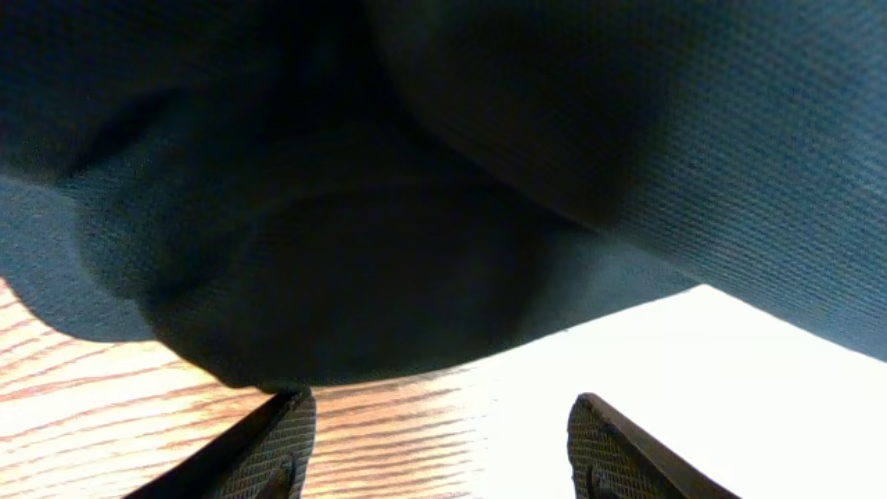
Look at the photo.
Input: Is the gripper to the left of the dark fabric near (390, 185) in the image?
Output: no
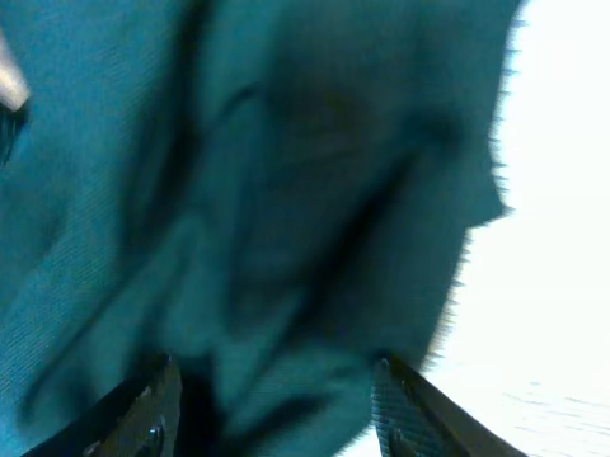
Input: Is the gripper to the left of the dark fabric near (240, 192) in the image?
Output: no
